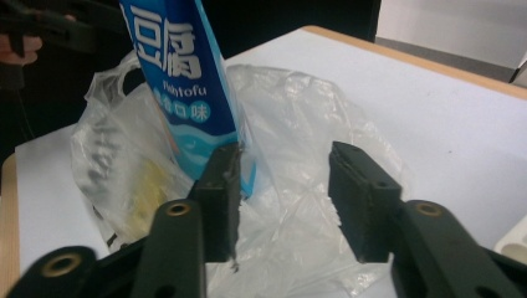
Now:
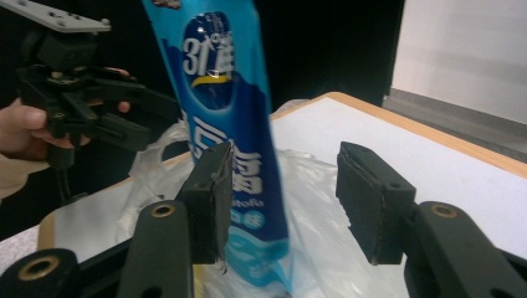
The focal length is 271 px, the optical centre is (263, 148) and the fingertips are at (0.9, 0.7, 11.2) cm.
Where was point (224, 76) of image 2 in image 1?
out of view
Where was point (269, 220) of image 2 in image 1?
[214, 110]
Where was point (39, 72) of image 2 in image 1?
out of view
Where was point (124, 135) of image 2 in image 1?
[67, 33]
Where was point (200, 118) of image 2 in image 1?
[136, 5]
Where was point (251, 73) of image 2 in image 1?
out of view
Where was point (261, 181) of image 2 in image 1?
[199, 61]
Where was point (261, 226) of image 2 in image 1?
[207, 118]
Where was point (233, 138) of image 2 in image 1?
[165, 16]
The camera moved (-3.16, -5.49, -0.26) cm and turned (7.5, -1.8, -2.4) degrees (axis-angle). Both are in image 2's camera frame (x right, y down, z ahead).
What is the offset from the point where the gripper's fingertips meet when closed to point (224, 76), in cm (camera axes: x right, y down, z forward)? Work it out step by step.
In image 1: out of view, so can't triangulate
Estimated depth ≈ 16.4 cm
Right of the camera = (x - centre x) * depth / focal length = (224 - 263) * 16.4 / 271 = -2.4 cm
Down from the camera = (y - centre y) * depth / focal length = (76 - 148) * 16.4 / 271 = -4.4 cm
From the fingertips = (right, down, depth) - fingertips = (-2.4, -4.4, 16.4) - (0.9, 0.7, 11.2) = (-3.3, -5.1, 5.2) cm
Would the fingertips close on that exact spot? no
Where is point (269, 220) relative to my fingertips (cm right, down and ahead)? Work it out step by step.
In image 1: (214, 110)
Lens distortion: small
Without the rotation = (214, 110) rotated by (-7.5, 1.8, 2.4) degrees = (224, 144)
Parallax in y = 144 - 220 = -76 px
Pixels from centre = 144 - 148 = -4 px
Depth = (focal length * move down - pixels from centre * move ahead) / parallax = (271 * (-5.49) - (-4) * (-0.26)) / (-76) = (-1487.79 - 1.04) / (-76) = -1488.83 / (-76) = 19.6 cm
Right of the camera = (x - centre x) * depth / focal length = (269 - 263) * 19.6 / 271 = 0.4 cm
Down from the camera = (y - centre y) * depth / focal length = (220 - 148) * 19.6 / 271 = 5.2 cm
From the fingertips = (right, down, depth) - fingertips = (0.4, 5.2, 19.6) - (0.9, 0.7, 11.2) = (-0.5, 4.5, 8.4) cm
Would the fingertips close on that exact spot? no
